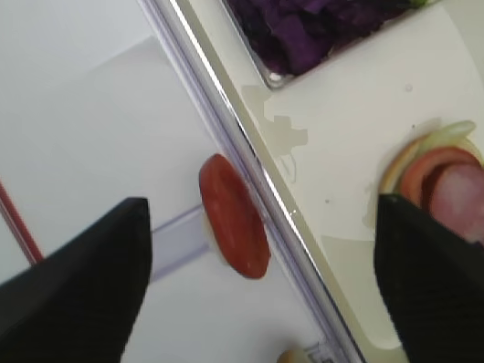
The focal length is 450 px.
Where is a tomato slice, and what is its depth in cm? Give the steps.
Position in the image: (232, 212)
Endpoints: (213, 156), (255, 278)
Size in pixels = √((255 − 213)² + (278 − 156)²) = 129 px
Actual size ≈ 8.3 cm
Depth = focal length × actual size / size in pixels = 450 × 8.3 / 129 = 29.0 cm
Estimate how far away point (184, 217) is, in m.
0.34
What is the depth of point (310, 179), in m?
0.34
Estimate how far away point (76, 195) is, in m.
0.34
